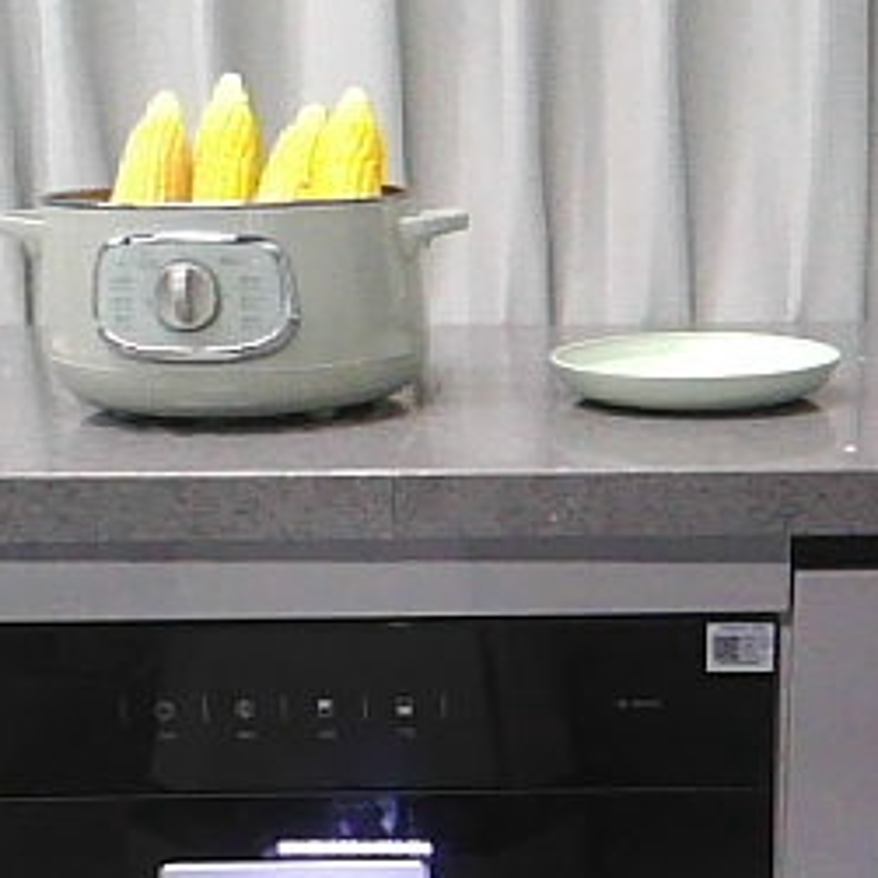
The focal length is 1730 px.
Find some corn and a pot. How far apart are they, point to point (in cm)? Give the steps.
Corn: pixel (159, 159), depth: about 116.9 cm
Pot: pixel (211, 344), depth: about 109.1 cm
Gap across the image: about 14.9 cm
Depth gap = 116.9 - 109.1 = 7.8 cm
Straight-line distance = sqrt(gap across the image^2 + depth gap^2) = sqrt(14.9^2 + 7.8^2) = 16.8 cm
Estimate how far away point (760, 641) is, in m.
1.02
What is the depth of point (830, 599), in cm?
100.0
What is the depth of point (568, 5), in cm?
147.3
